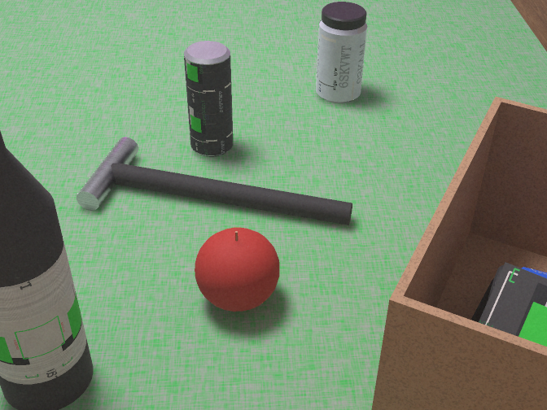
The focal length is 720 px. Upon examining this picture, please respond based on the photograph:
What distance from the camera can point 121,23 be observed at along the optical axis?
3.858 feet

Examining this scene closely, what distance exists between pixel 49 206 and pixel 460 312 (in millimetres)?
397

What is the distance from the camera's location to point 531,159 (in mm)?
699

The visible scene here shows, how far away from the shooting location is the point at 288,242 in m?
0.78

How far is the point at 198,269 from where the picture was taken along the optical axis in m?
0.67

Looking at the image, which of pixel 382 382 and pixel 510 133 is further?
pixel 510 133

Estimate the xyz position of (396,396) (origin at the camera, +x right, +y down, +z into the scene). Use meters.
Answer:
(0.092, 0.144, 0.536)

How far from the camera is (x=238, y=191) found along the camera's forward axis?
2.640 feet

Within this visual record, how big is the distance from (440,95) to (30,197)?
2.206ft

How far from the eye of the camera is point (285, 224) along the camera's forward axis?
79.7 cm

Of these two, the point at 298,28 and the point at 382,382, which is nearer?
the point at 382,382

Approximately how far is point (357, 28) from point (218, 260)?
42.0 cm

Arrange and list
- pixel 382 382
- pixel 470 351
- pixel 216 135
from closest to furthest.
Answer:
pixel 470 351
pixel 382 382
pixel 216 135

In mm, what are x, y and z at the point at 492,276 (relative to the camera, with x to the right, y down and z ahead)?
(225, 74, 732)

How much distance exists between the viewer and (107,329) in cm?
68.0

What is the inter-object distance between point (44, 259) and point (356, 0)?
90.0 cm

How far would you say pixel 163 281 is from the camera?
2.390 feet

